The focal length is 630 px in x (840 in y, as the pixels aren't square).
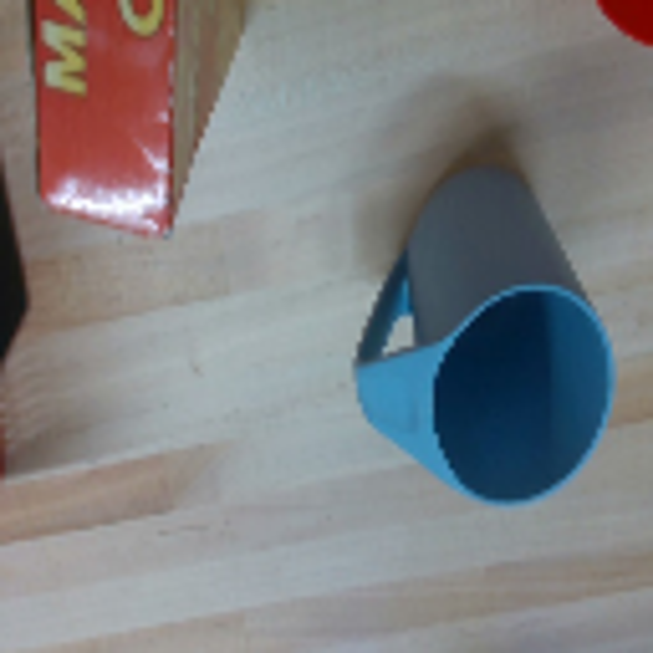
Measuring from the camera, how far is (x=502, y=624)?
18.33 inches

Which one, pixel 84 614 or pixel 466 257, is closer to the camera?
pixel 466 257

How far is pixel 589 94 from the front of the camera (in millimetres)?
337

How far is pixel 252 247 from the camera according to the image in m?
0.37

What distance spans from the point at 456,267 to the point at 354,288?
0.312ft

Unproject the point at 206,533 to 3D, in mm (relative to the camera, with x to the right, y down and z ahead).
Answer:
(-83, 107, 435)

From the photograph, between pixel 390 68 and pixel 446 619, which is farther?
pixel 446 619

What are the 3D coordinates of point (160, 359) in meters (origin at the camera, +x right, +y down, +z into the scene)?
(-0.103, 0.016, 0.391)

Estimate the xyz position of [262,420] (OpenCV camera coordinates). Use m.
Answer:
(-0.042, 0.047, 0.408)

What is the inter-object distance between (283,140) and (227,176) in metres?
0.04

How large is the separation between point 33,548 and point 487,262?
34.5 centimetres

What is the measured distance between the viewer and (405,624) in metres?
0.47

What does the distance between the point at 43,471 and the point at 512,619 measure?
337 millimetres

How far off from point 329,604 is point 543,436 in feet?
0.71

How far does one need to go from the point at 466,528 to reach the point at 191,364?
0.21 metres

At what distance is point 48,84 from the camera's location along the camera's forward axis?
0.450 ft

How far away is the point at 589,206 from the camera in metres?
0.36

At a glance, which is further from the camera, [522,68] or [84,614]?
[84,614]

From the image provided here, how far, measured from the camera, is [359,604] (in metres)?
0.46

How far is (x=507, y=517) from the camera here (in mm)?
436

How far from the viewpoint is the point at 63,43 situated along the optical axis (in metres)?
0.13
